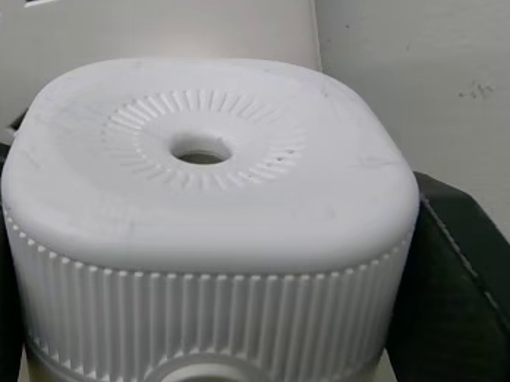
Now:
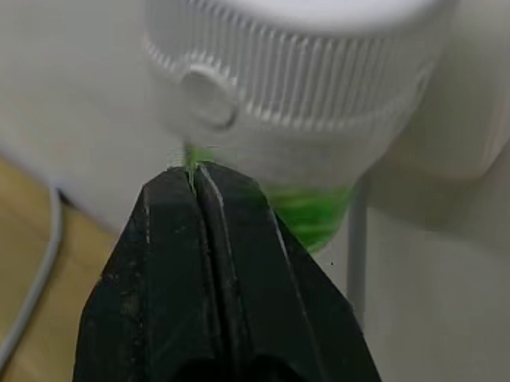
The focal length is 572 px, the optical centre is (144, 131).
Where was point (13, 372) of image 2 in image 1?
out of view
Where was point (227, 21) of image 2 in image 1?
moved
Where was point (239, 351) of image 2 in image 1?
on the gripper
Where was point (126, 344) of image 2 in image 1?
on the gripper
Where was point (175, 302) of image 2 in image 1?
on the gripper
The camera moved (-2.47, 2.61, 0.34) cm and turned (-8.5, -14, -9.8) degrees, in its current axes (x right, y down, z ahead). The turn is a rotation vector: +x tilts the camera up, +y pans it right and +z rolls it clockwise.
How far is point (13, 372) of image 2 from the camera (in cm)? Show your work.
Same point in image 1: out of view, so can't triangulate
Depth by eye ≈ 33.1 cm
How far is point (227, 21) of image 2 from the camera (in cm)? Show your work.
Same point in image 1: it moved, so can't triangulate
Depth by eye ≈ 10.0 cm
